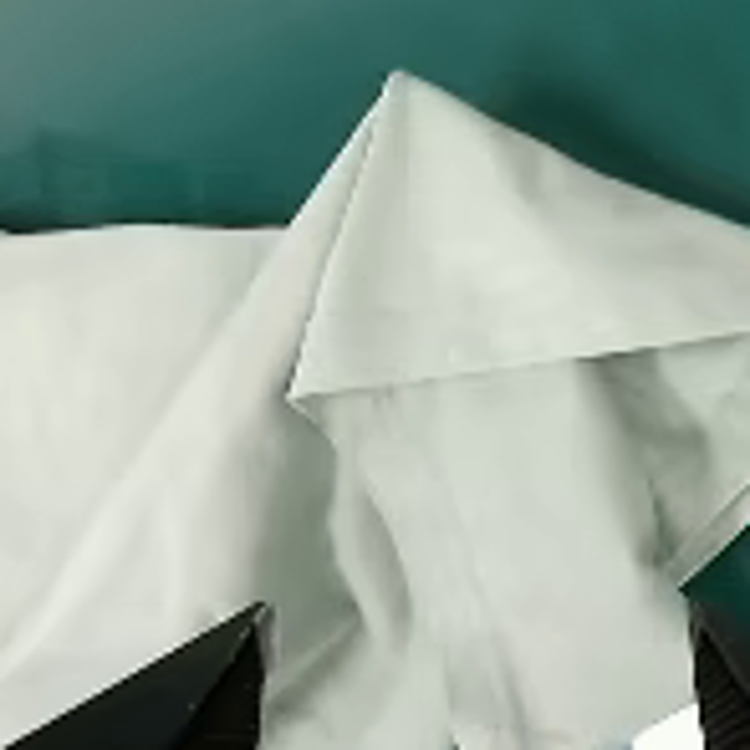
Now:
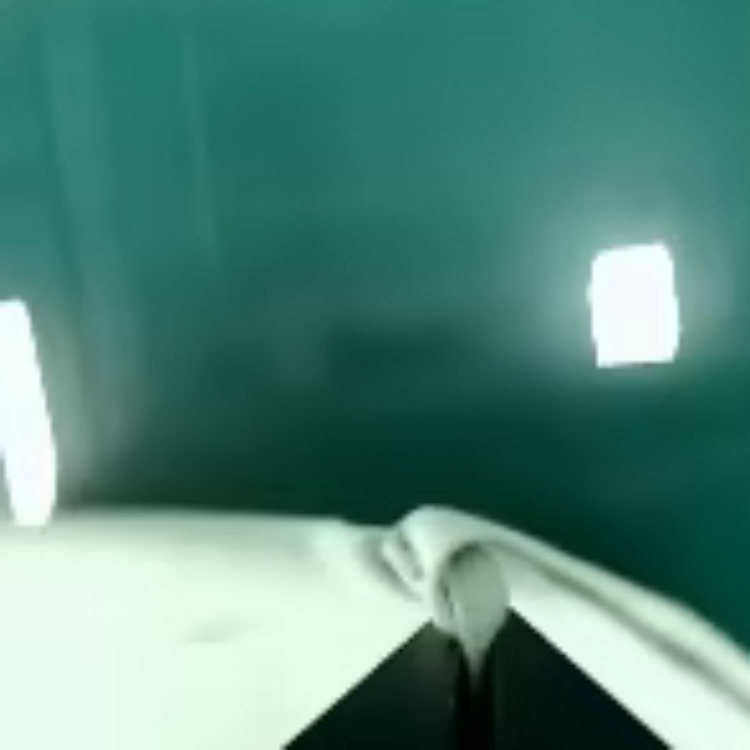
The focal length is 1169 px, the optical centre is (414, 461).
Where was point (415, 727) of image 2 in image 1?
on the gripper
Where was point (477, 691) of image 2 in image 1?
on the gripper
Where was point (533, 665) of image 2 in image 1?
on the gripper
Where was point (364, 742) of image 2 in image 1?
on the gripper
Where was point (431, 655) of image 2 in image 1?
on the gripper
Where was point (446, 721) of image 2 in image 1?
on the gripper
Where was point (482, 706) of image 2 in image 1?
on the gripper
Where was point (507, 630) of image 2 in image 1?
on the gripper
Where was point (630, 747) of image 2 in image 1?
on the gripper
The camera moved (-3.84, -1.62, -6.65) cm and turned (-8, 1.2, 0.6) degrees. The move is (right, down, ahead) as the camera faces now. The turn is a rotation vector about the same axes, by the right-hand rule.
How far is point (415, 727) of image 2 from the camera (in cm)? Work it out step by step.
Match in image 1: it moves with the camera, so can't triangulate
Depth by eye ≈ 12.4 cm
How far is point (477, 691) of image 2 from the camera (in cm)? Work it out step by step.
Match in image 1: it moves with the camera, so can't triangulate
Depth by eye ≈ 13.9 cm
